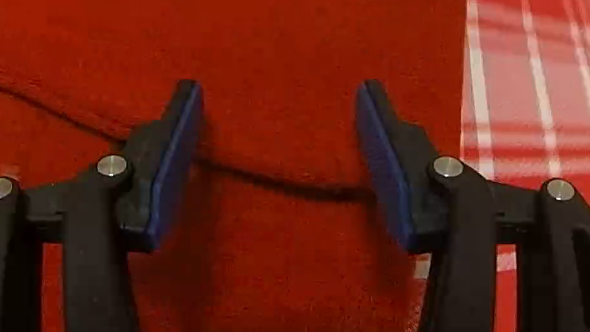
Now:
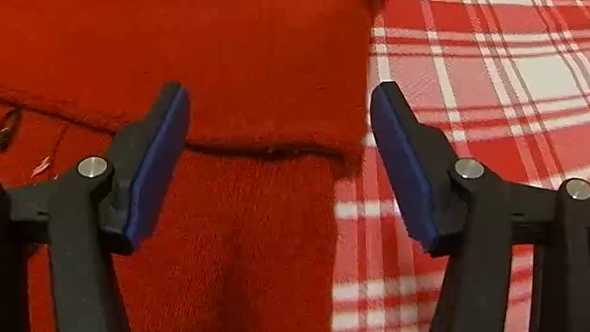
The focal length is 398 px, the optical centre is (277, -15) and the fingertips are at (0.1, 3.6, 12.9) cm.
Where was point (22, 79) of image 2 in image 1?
out of view
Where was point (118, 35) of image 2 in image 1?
out of view
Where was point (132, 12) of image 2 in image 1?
out of view
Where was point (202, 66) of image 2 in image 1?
[241, 37]
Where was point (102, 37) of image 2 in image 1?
out of view
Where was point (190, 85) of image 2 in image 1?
[223, 74]
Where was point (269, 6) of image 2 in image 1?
out of view
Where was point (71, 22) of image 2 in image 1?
out of view
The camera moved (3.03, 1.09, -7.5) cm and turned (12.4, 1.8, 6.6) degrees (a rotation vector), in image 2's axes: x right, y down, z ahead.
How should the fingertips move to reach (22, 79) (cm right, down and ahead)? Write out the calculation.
In image 1: out of view, so can't triangulate
Depth ≈ 19.7 cm
Right of the camera ≈ -15.2 cm
Down from the camera ≈ 5.6 cm
From the fingertips = (right, down, depth) − fingertips = (-15.2, 5.6, 19.7) − (0.1, 3.6, 12.9) = (-15.3, 2.0, 6.8) cm
Between the fingers? no
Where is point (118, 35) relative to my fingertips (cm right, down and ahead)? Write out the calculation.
In image 1: out of view, so can't triangulate
Depth ≈ 23.5 cm
Right of the camera ≈ -10.0 cm
Down from the camera ≈ 3.1 cm
From the fingertips = (right, down, depth) − fingertips = (-10.0, 3.1, 23.5) − (0.1, 3.6, 12.9) = (-10.1, -0.5, 10.6) cm
Between the fingers? no
